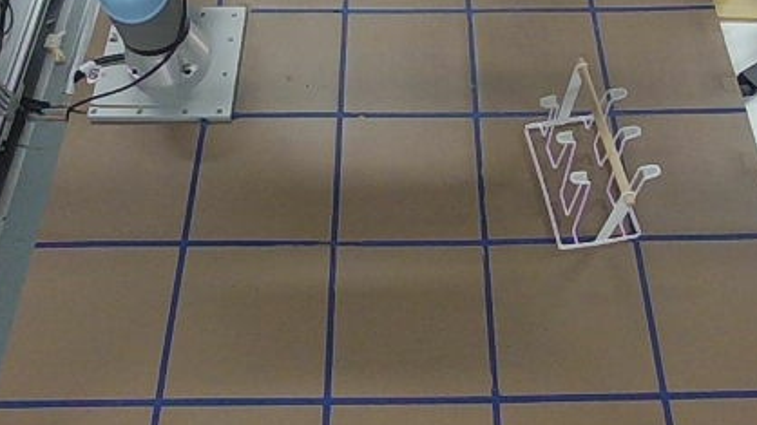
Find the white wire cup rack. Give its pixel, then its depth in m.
(578, 145), 1.146 m
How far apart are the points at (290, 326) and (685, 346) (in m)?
0.586
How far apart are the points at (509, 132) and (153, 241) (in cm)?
61.9
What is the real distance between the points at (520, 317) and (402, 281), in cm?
18.7
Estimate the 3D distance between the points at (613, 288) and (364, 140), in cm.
47.1
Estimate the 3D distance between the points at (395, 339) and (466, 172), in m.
0.301
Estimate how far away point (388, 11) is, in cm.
129.8
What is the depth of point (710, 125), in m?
1.160
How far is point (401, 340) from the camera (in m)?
0.988
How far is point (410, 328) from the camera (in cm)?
99.8
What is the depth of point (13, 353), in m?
0.980
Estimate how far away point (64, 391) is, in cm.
95.4
